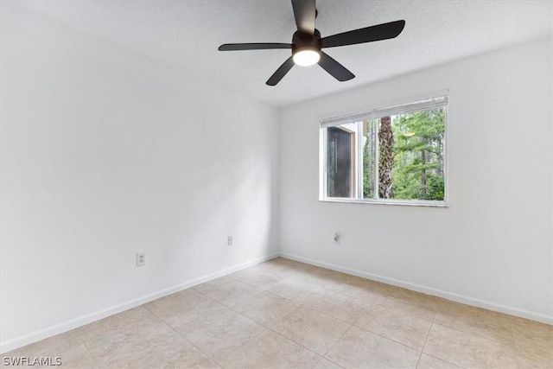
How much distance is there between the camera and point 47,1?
5.74ft

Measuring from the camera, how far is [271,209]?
3980 millimetres

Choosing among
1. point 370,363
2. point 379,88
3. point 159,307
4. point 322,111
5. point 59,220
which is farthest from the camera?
point 322,111

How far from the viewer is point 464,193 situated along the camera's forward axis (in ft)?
8.18

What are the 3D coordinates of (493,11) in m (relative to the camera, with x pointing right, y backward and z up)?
(1.57, -1.81, 1.25)

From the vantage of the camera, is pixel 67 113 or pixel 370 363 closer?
pixel 370 363

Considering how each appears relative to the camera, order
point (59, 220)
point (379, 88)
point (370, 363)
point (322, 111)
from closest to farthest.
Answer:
point (370, 363)
point (59, 220)
point (379, 88)
point (322, 111)

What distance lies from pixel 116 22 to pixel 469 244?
370 centimetres

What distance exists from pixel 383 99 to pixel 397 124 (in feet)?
1.12

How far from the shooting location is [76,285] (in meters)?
2.05

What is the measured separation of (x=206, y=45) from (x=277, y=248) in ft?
9.85

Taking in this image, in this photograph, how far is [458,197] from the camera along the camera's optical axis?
99.3 inches

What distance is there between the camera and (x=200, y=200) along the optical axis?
2.96 m

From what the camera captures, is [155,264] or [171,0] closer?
[171,0]

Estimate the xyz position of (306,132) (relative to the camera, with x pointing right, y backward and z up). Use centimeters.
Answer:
(45, -378, 78)

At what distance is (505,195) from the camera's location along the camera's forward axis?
229 centimetres

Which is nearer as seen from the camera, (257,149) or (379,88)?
(379,88)

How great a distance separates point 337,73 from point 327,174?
1.87 m

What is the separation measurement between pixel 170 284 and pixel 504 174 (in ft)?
11.3

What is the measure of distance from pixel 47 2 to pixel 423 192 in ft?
12.1

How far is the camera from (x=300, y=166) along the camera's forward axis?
12.6 ft

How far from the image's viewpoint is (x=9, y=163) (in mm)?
1773

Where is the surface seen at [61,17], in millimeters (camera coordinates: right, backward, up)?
(-1644, -1919, 1277)
